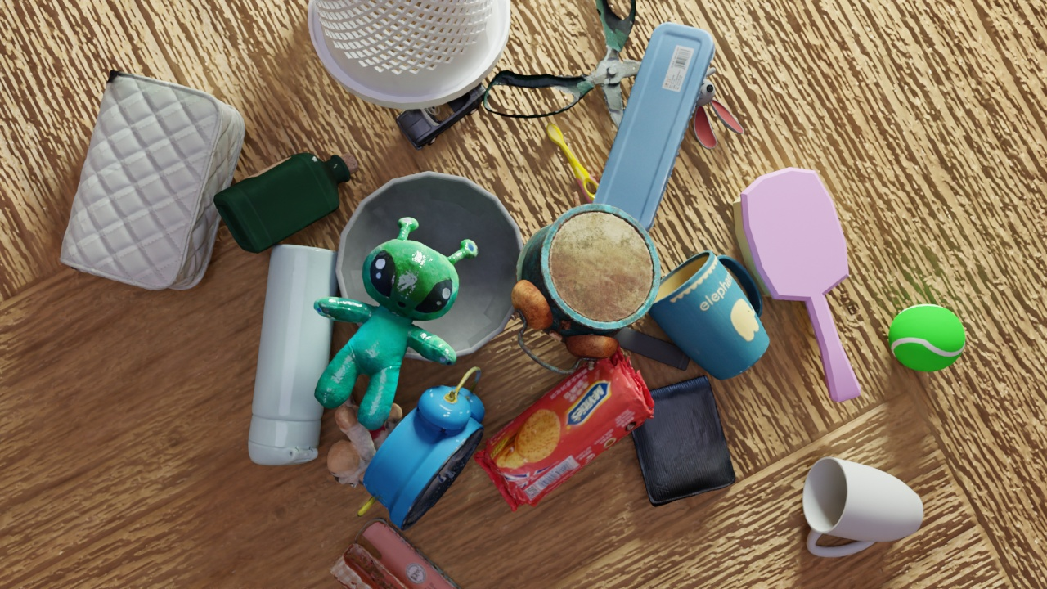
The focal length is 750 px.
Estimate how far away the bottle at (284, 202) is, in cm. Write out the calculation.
Edges: (225, 224), (355, 159)
Real size parallel to the image plane ≈ 13.7 cm
Size in pixels = √((355 − 225)² + (224 − 159)²) = 145 px
Distance = focal length × real size / size in pixels = 750 × 13.7 / 145 = 70.9 cm
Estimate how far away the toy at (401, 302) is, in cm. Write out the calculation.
Edges: (315, 399), (475, 244)
Real size parallel to the image plane ≈ 19.7 cm
Size in pixels = √((475 − 315)² + (399 − 244)²) = 223 px
Distance = focal length × real size / size in pixels = 750 × 19.7 / 223 = 66.3 cm
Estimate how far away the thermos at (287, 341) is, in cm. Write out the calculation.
Edges: (307, 246), (280, 465)
Real size parallel to the image plane ≈ 20.9 cm
Size in pixels = √((307 − 280)² + (465 − 246)²) = 221 px
Distance = focal length × real size / size in pixels = 750 × 20.9 / 221 = 70.9 cm
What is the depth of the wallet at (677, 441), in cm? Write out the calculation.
Edges: (664, 386), (695, 495)
Real size parallel to the image plane ≈ 11.0 cm
Size in pixels = √((695 − 664)² + (495 − 386)²) = 113 px
Distance = focal length × real size / size in pixels = 750 × 11.0 / 113 = 73.0 cm
